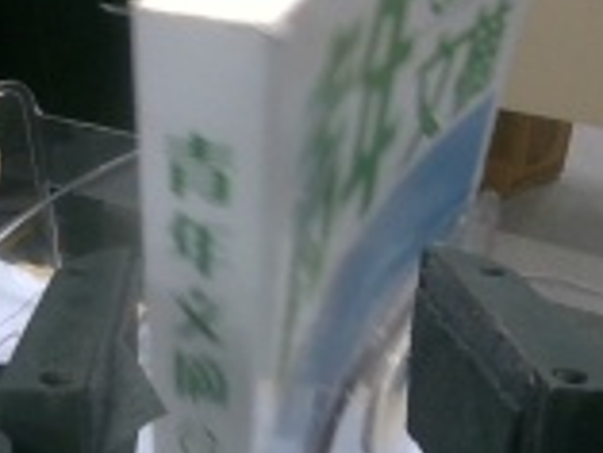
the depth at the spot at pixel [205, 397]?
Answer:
10.6 cm
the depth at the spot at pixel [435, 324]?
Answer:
9.8 cm
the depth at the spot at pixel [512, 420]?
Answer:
7.8 cm
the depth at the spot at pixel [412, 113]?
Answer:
18.8 cm
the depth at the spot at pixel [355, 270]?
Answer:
18.1 cm
